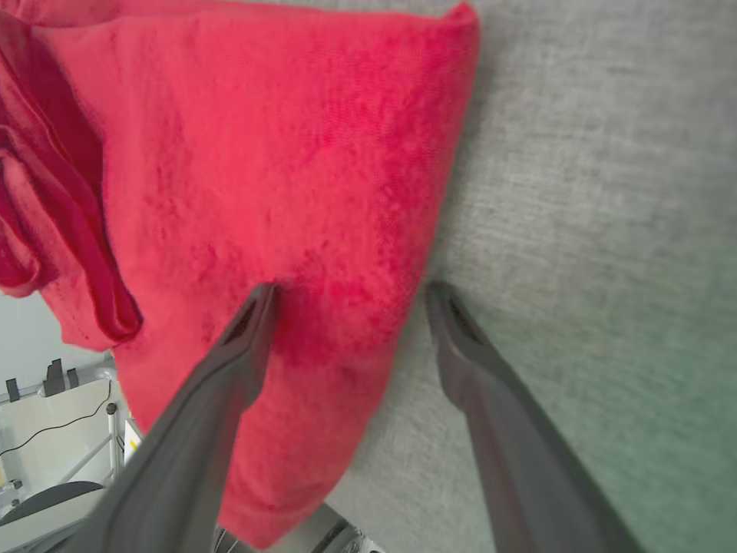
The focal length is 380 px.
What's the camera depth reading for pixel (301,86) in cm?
About 8.8 cm.
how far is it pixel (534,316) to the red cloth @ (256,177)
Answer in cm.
About 7.9 cm.
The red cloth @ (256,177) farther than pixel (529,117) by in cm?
About 2.5 cm.
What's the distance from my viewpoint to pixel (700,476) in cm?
About 7.6 cm.
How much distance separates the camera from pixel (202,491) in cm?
About 6.1 cm.
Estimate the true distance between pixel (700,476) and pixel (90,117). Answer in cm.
About 20.9 cm.
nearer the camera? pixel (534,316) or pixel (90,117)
Pixel (534,316).
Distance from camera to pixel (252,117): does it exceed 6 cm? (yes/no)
Yes.
